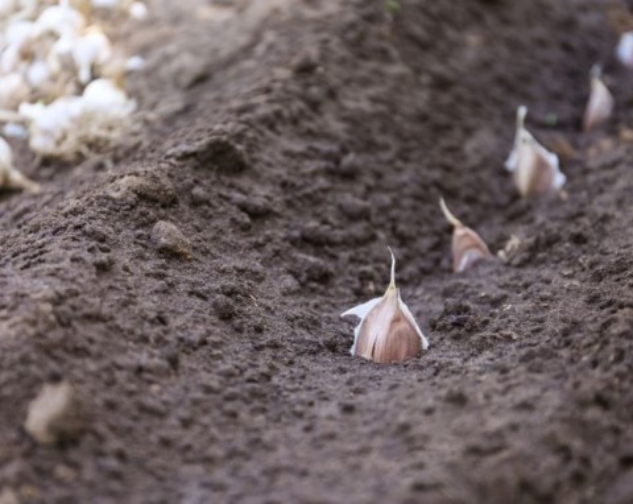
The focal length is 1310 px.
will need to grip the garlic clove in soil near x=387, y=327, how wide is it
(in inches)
approx. 0.9 inches
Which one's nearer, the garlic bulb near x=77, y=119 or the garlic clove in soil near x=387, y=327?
the garlic clove in soil
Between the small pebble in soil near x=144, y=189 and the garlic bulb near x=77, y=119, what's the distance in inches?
approx. 4.3 inches
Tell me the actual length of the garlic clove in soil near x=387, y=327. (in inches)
approx. 1.6 inches
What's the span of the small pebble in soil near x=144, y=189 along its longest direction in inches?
approx. 1.0 inches
